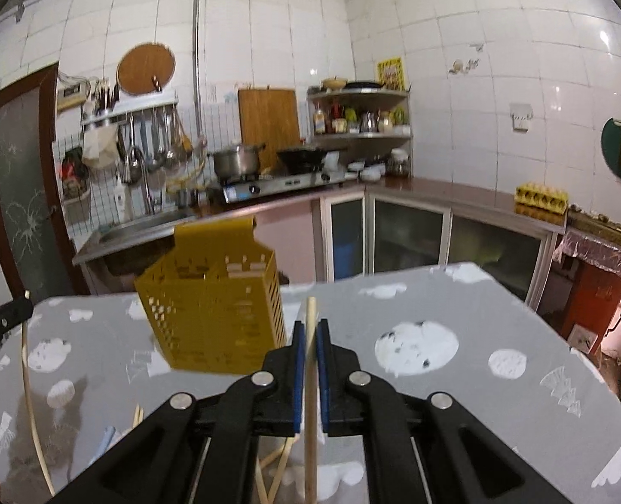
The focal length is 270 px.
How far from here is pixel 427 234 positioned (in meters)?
1.257

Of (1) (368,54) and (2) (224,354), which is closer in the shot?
(2) (224,354)

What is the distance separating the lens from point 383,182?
153.0cm

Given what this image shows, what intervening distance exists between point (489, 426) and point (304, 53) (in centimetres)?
222.1

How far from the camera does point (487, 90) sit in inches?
43.97

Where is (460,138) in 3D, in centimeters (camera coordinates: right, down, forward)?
(97.4, -74.6, 141.4)

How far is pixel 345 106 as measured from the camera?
1.759 meters

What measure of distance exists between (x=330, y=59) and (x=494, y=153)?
1.443 m

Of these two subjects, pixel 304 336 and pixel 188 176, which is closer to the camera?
pixel 304 336

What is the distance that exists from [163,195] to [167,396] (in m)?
1.380

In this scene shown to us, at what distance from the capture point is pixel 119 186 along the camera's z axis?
1.153 m

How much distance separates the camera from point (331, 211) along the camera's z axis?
4.613 ft

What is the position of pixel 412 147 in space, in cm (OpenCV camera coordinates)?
(74.9, -77.3, 174.3)

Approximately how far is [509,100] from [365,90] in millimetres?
960

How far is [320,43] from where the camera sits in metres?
1.645

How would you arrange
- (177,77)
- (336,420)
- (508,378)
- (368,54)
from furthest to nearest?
(368,54), (177,77), (508,378), (336,420)

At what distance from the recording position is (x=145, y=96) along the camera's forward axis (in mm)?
1104

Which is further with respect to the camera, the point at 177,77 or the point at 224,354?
the point at 177,77

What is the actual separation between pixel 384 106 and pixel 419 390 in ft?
6.507

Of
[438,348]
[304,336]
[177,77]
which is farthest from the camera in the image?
[177,77]

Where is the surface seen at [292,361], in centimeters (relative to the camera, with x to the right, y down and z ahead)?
(-0.6, 3.8, 8.6)

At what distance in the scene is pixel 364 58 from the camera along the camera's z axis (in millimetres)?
1766

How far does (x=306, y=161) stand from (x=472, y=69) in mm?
1262
